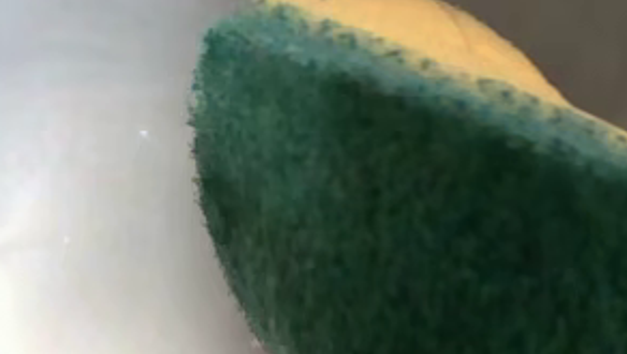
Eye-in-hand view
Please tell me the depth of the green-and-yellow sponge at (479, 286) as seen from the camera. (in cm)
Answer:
about 6.0 cm
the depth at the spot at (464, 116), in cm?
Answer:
about 6.1 cm
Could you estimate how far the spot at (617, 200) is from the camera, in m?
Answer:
about 0.058 m
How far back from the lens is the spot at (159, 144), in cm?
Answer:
about 12.4 cm
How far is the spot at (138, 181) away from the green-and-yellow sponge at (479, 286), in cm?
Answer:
about 7.9 cm
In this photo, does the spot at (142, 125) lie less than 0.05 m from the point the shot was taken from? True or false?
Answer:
false
